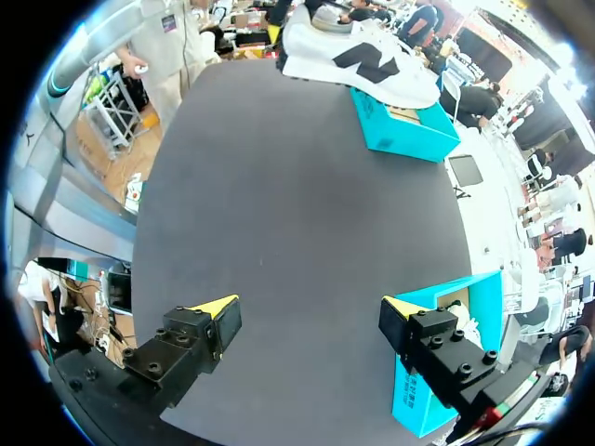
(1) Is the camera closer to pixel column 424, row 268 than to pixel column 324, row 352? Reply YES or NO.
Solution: NO
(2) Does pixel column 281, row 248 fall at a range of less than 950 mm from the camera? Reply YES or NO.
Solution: YES
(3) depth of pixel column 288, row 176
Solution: The depth is 461 mm.
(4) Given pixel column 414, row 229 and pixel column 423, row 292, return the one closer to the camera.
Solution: Pixel column 423, row 292 is in front.
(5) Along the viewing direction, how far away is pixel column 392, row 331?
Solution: It's roughly 91 mm from the lens.
